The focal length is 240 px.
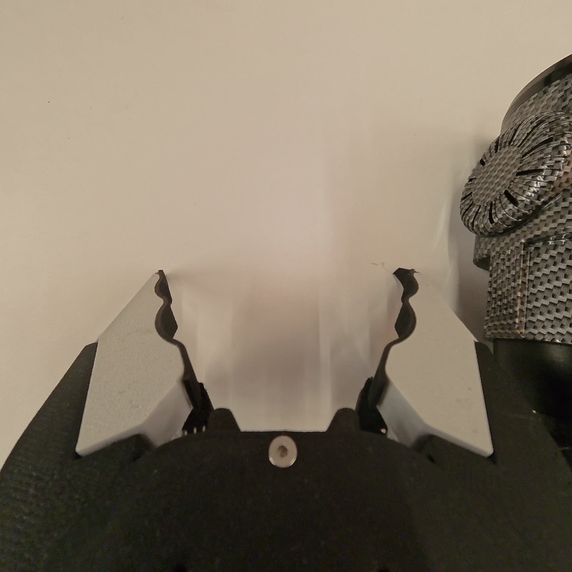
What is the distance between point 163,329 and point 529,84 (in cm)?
19.5

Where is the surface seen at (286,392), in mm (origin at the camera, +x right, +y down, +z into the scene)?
(0, 58, 132)

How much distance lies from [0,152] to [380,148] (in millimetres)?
250

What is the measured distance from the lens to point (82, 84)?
16.7 cm

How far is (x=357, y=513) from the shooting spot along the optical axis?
0.042 metres

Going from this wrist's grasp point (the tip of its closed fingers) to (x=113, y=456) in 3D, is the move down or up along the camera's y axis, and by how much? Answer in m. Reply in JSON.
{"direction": "down", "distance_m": 0.052}

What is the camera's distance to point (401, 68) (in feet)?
0.542

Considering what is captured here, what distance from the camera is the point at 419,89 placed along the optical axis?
16.2cm

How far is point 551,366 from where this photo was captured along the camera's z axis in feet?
0.295

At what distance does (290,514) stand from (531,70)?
27.7 cm

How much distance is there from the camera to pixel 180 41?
0.564 ft

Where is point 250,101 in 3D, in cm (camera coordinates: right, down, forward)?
(-2.4, -12.5, 16.3)

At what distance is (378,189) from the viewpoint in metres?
0.151

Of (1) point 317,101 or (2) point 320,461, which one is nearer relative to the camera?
(2) point 320,461

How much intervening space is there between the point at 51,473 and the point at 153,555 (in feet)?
0.098

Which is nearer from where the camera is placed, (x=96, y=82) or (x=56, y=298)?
(x=56, y=298)

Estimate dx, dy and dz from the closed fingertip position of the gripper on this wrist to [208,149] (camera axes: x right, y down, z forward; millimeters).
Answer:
(-51, -75, 5)

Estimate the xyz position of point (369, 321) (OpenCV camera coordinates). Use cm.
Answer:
(4.8, 2.0, 13.7)

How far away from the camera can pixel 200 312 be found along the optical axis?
140 mm

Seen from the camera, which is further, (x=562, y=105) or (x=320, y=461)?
(x=562, y=105)

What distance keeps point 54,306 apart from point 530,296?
238 mm

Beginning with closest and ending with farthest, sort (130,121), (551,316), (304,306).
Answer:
1. (551,316)
2. (304,306)
3. (130,121)

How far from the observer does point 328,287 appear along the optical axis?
0.141 m

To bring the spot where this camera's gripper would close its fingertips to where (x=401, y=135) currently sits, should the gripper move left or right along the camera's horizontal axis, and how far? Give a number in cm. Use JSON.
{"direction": "right", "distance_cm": 7.5}

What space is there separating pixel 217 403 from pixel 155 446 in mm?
75

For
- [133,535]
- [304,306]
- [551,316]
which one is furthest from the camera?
[304,306]

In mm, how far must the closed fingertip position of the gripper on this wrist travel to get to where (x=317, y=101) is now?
112
